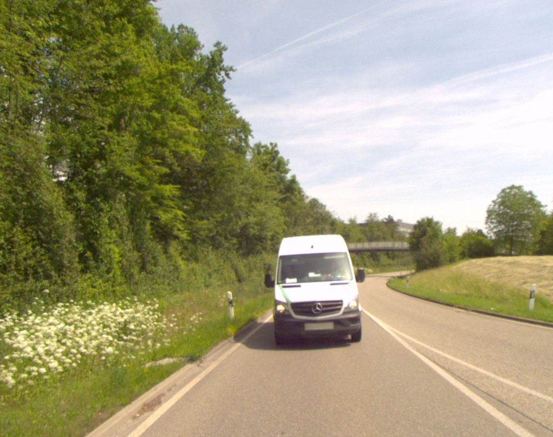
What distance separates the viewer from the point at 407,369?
7304 mm

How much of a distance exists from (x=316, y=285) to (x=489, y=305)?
1069 cm

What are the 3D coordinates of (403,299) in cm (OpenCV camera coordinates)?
(746, 475, 2538)

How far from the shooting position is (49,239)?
1065 cm

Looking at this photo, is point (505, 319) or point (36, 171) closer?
point (36, 171)

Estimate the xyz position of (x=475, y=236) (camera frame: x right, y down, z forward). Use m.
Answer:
(29.50, 2.86, 64.99)

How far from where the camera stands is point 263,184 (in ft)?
133

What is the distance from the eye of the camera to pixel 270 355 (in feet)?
30.4

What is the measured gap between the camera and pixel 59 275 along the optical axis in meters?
11.0

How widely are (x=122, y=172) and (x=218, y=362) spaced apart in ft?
22.6

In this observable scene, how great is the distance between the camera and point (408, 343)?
10.0 metres

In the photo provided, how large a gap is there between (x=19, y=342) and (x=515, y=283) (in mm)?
24701

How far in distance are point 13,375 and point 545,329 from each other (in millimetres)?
11995

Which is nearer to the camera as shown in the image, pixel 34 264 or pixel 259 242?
pixel 34 264

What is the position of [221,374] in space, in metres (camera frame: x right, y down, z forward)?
(-0.96, 2.78, 7.68)

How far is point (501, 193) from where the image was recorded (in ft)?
211

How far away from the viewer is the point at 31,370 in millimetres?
6372

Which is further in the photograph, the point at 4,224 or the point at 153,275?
the point at 153,275

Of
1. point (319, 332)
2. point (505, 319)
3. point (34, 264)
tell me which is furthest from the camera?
point (505, 319)

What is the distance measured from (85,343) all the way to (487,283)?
21751 millimetres

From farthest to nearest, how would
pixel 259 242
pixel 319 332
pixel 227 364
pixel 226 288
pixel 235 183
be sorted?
pixel 259 242 → pixel 235 183 → pixel 226 288 → pixel 319 332 → pixel 227 364

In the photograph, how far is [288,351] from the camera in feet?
31.6

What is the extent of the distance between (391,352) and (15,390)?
22.0 ft
